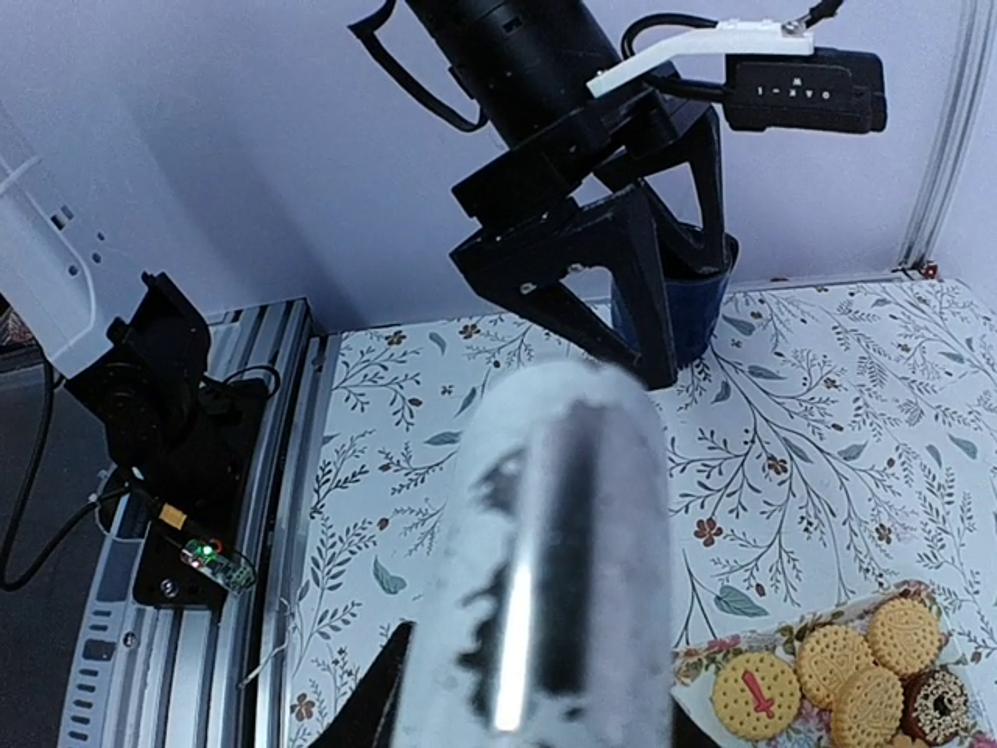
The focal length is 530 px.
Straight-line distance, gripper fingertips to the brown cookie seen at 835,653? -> About 9.2in
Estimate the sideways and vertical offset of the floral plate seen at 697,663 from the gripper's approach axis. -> Right 4.0in, down 5.9in
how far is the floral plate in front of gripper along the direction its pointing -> About 3.3in
